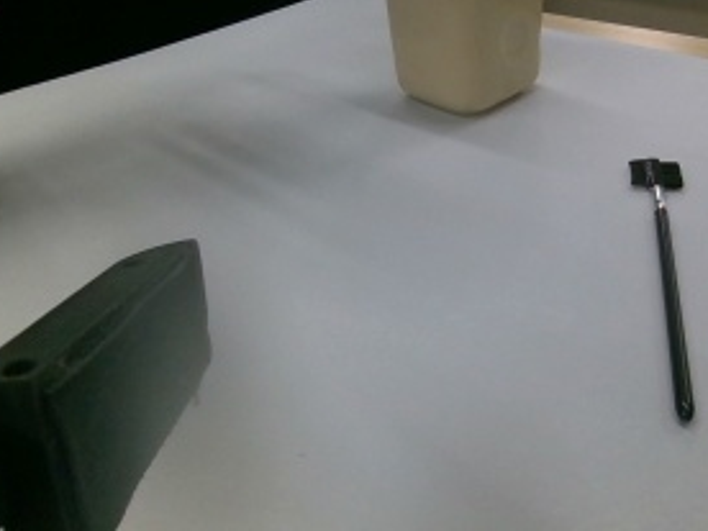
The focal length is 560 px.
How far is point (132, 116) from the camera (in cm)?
43.3
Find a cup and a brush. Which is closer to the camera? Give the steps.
Cup: pixel (465, 14), depth ≈ 32.7 cm
Brush: pixel (665, 273), depth ≈ 22.9 cm
Depths: 22.9 < 32.7
Closer: brush
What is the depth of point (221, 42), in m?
0.578
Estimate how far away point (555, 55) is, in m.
0.448
